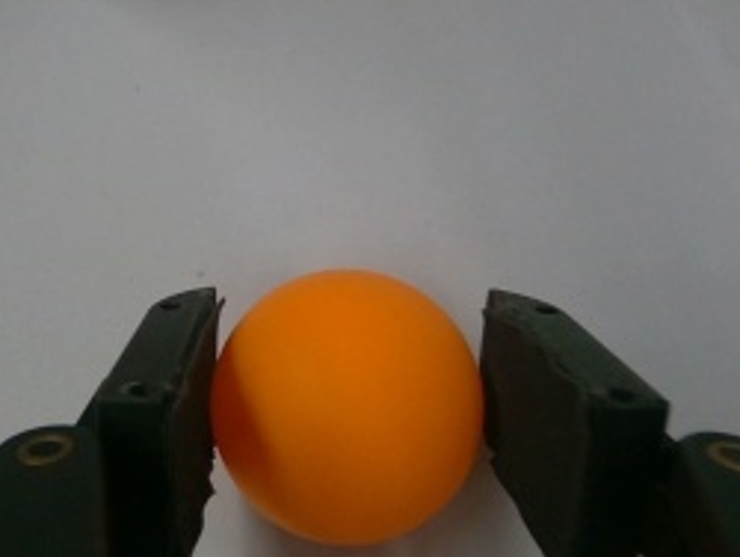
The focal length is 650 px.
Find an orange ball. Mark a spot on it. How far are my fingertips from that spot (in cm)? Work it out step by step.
Where the fingertips would meet: pixel (336, 327), depth ≈ 11.2 cm
Orange ball: pixel (347, 407), depth ≈ 7.8 cm
Forward = object depth - fingertip depth = 7.8 - 11.2 = -3.4 cm
Right of the fingertips ≈ -0.1 cm
Down from the fingertips ≈ 0.8 cm
Total distance = √(forward² + right² + down²) = √((-3.4)² + (-0.1)² + 0.8²) = 3.5 cm
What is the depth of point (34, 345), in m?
0.13
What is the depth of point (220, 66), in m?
0.15
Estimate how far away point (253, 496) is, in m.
0.08
